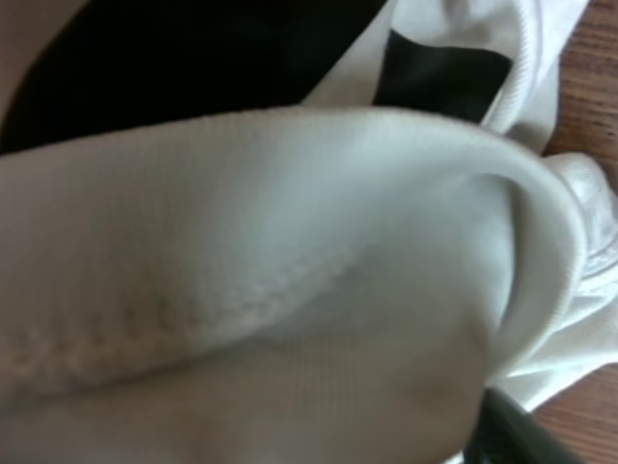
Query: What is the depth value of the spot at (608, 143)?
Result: 8.9 cm.
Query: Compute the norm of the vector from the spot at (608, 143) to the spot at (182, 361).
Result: 9.0 cm.
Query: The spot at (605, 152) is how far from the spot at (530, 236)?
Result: 2.8 cm.
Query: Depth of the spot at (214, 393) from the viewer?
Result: 7.4 cm.
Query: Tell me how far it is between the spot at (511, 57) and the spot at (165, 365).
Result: 7.6 cm.
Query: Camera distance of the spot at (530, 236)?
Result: 8.2 cm.
